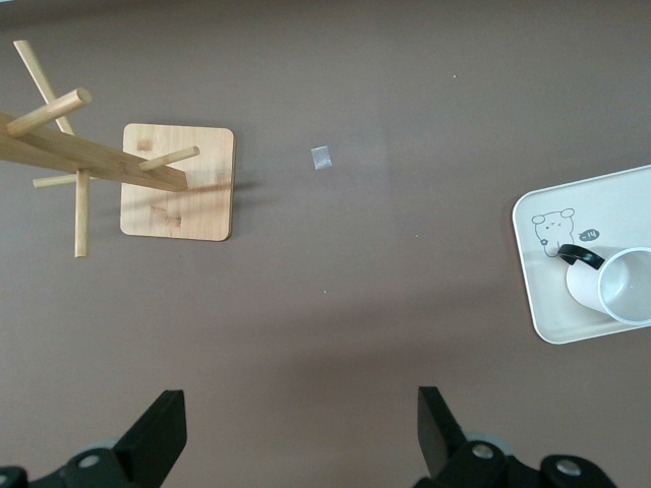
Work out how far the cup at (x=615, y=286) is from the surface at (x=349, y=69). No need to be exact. ~0.48 m
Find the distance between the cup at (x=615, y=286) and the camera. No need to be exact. 0.55 m.
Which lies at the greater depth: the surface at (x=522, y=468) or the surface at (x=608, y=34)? It's the surface at (x=608, y=34).
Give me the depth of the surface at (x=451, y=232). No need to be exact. 0.56 m from the camera.
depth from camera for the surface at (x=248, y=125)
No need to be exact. Its depth is about 0.56 m.
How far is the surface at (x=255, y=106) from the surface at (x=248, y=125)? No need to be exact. I get 0.03 m.
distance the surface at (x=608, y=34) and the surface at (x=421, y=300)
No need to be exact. roughly 0.44 m
